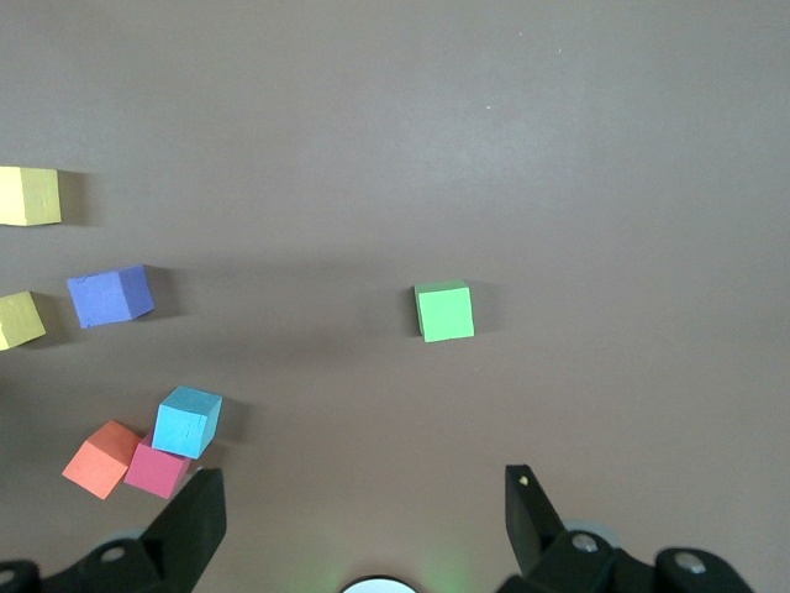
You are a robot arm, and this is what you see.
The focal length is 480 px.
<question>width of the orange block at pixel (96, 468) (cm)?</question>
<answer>Around 6.2 centimetres, I'd say.</answer>
